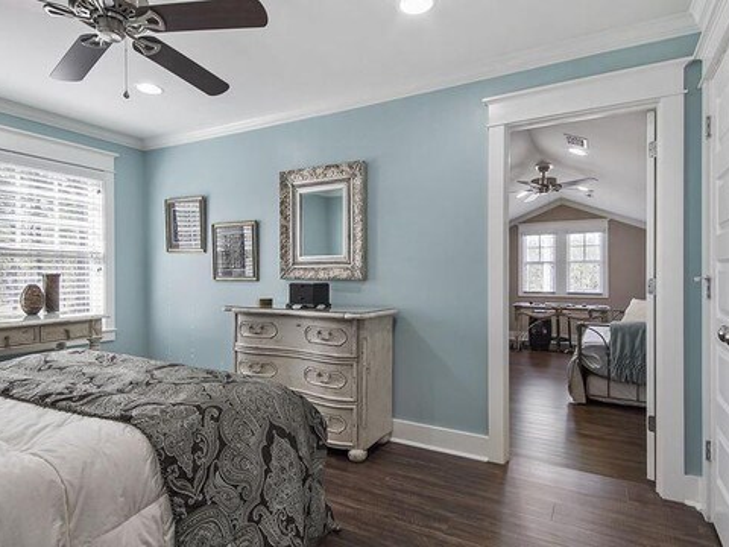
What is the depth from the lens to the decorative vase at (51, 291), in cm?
351.2
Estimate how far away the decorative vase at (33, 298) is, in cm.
334.6
